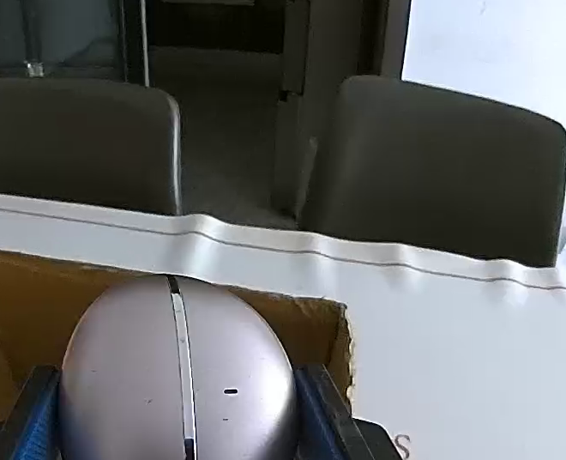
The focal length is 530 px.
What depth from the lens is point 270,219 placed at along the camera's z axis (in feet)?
6.057

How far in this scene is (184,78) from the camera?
2882mm

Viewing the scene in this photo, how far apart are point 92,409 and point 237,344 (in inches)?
1.26

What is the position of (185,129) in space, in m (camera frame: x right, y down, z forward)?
(-0.436, -0.461, 2.357)

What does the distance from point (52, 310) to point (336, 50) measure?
1.387 m

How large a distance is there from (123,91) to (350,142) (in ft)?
1.051

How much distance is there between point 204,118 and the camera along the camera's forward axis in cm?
246.4

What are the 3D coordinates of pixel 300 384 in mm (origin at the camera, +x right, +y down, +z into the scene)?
(4, 32, 109)

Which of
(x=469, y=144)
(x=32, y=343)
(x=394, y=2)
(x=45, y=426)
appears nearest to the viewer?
(x=45, y=426)

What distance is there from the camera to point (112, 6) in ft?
4.474

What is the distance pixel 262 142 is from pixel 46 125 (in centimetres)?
170.5

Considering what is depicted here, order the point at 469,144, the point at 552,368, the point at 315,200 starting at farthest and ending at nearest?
the point at 315,200, the point at 469,144, the point at 552,368

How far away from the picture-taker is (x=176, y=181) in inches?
24.93

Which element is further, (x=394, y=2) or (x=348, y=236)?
(x=394, y=2)

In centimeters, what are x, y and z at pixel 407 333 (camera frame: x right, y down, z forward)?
(12.1, 9.6, 48.9)

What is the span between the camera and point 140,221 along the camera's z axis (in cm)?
59.1

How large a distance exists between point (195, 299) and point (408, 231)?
0.674 m

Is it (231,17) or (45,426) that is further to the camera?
(231,17)

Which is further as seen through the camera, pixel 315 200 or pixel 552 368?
pixel 315 200

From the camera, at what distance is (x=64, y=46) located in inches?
57.11

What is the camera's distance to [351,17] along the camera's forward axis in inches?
57.51

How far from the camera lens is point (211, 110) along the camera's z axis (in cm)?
254.9

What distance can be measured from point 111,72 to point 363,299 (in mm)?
1261
